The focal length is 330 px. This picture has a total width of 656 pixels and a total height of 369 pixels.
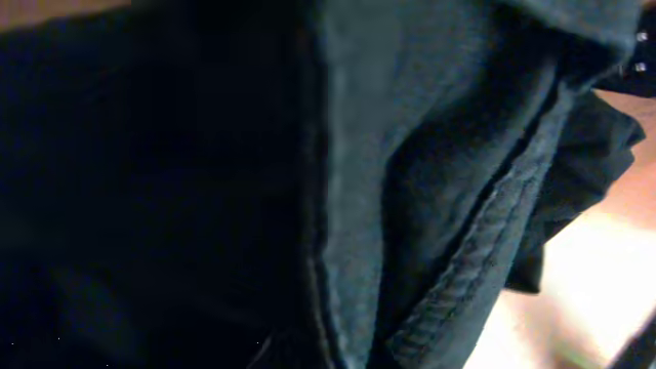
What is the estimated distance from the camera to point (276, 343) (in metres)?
0.063

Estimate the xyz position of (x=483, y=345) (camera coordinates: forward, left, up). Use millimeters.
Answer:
(313, -146, -152)

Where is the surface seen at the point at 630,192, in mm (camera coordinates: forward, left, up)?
(426, -390, -9)

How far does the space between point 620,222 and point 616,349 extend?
0.191m

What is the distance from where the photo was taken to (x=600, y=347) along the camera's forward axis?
0.439 metres

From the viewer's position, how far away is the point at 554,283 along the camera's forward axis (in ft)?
1.182

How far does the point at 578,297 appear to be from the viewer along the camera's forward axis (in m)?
0.392

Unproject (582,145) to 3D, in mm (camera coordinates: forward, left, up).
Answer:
(239, -184, 29)

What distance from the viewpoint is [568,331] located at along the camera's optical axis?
39.1cm

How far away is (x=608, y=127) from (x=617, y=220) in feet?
0.827

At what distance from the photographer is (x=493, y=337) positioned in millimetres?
319

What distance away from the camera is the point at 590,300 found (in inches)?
16.15

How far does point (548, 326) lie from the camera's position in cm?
36.9

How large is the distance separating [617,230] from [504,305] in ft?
0.745

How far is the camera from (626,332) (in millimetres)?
475
